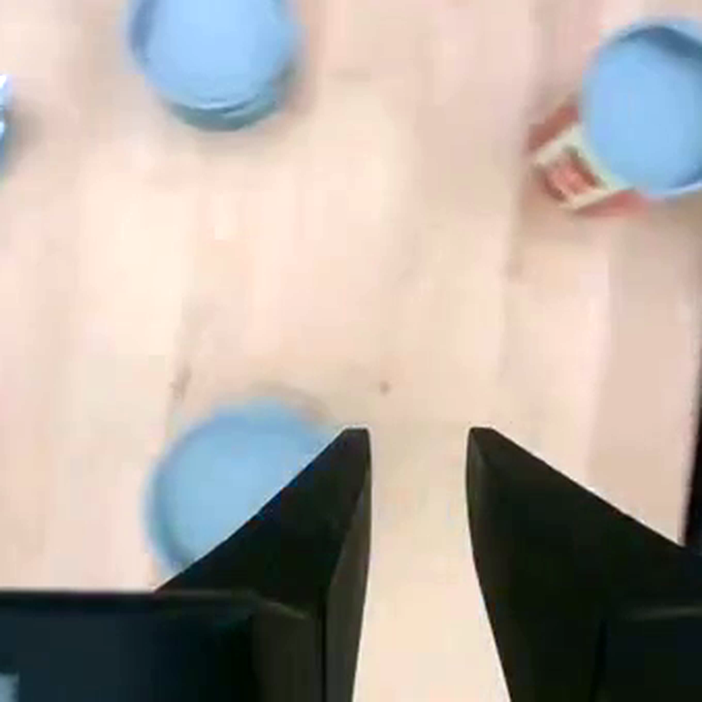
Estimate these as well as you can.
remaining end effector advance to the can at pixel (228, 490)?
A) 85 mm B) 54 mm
A)
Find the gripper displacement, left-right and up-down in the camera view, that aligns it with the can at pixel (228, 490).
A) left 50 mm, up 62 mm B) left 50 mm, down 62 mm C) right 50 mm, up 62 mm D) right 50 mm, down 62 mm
B)
